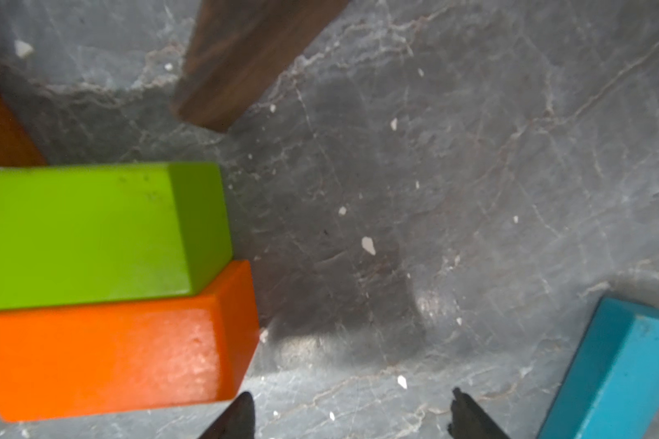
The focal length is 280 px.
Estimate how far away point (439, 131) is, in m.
0.091
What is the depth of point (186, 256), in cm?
6.5
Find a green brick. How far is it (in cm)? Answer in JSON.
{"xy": [91, 233], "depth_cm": 6.2}
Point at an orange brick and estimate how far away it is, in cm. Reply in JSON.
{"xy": [73, 361], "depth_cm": 6.9}
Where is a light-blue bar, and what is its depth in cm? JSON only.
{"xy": [638, 343], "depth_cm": 10.2}
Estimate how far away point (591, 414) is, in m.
0.108
